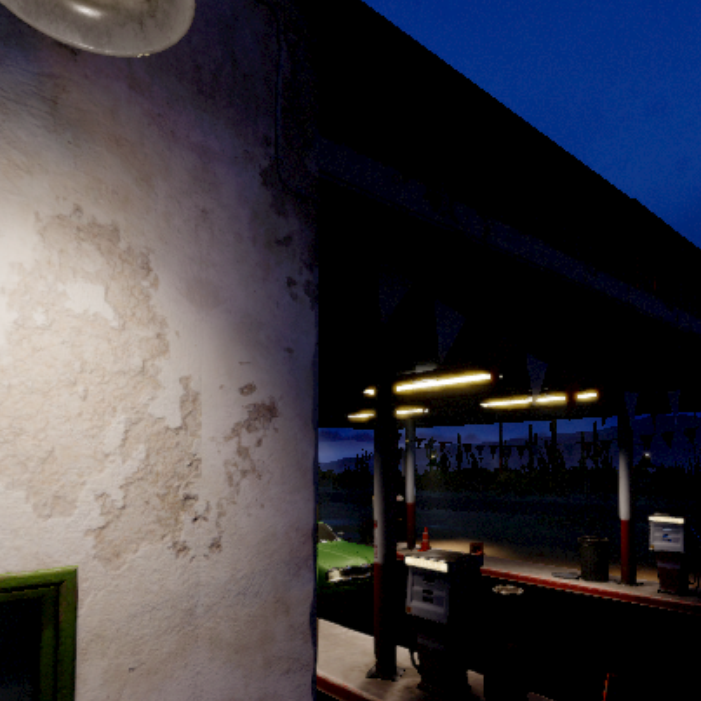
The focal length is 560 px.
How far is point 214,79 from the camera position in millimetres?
2155

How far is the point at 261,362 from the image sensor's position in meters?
2.09

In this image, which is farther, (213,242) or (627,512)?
(627,512)

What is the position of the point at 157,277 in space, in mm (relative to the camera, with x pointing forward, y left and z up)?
(1876, 632, 224)

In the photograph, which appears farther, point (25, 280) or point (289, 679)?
point (289, 679)

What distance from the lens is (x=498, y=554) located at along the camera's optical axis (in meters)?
15.8

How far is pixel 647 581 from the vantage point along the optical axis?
11518 millimetres

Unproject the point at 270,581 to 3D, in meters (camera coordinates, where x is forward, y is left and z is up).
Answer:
(1.95, 0.30, -0.86)

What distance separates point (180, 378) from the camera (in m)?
1.86

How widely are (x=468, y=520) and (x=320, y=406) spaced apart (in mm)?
12598

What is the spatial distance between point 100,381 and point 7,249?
427 mm

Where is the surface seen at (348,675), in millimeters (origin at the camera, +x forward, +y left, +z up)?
(6326, 25, -4005)

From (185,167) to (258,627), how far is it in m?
1.63

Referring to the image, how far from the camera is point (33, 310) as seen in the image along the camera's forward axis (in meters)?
1.61

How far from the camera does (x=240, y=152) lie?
7.15ft

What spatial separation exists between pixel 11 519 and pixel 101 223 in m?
0.91

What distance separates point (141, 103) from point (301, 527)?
156 centimetres

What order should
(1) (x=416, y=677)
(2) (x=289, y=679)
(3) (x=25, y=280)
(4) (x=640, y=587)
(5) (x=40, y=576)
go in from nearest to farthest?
1. (5) (x=40, y=576)
2. (3) (x=25, y=280)
3. (2) (x=289, y=679)
4. (1) (x=416, y=677)
5. (4) (x=640, y=587)

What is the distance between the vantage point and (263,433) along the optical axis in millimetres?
2038

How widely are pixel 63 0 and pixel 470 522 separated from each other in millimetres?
23614

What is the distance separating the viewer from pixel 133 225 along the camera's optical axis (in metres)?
1.85

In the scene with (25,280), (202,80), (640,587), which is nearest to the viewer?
(25,280)

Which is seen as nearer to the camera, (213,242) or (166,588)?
(166,588)
